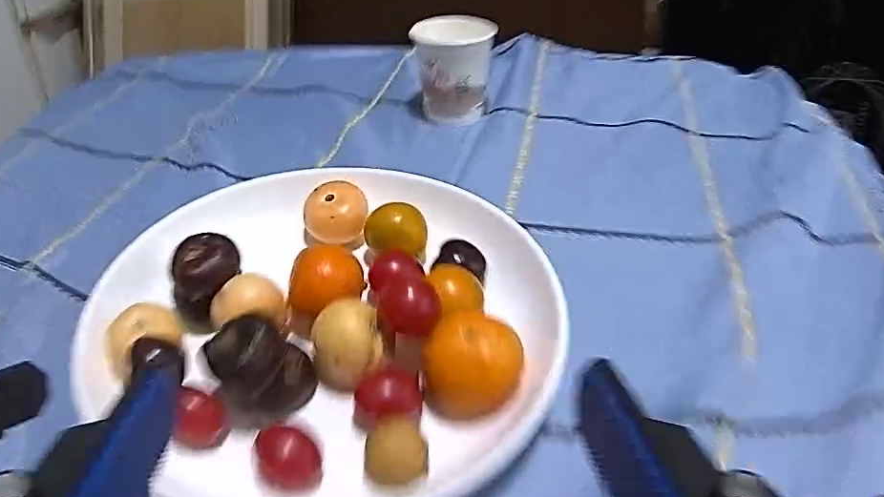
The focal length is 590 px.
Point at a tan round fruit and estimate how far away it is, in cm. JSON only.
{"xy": [346, 334], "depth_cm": 26.6}
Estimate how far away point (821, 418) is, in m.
0.231
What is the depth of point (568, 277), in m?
0.348
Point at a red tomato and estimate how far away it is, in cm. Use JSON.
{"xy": [287, 454], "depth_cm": 22.7}
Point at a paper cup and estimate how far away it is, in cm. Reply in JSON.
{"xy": [452, 45], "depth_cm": 47.0}
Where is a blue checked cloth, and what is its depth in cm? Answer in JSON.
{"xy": [733, 252], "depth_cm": 33.5}
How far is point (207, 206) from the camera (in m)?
0.376
